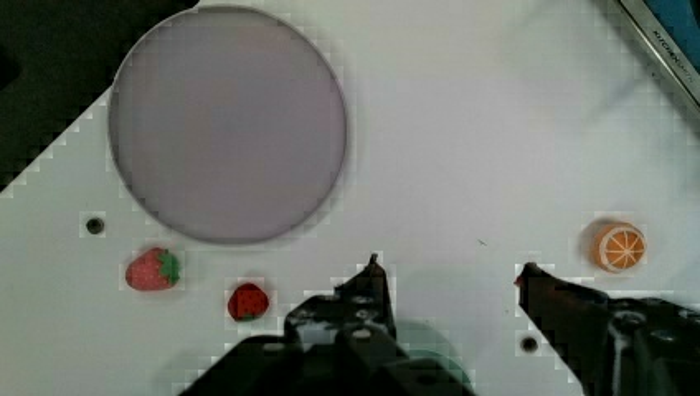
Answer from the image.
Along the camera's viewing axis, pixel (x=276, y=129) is 550 mm out.
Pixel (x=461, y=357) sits 548 mm from the camera.
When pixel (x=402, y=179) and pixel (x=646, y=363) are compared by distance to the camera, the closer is pixel (x=646, y=363).
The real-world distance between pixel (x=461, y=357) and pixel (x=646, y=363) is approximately 463 mm.
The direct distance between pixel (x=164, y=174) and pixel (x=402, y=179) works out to 253 mm.
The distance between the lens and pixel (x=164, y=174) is 539 mm.
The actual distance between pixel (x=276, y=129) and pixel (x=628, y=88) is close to 391 mm.
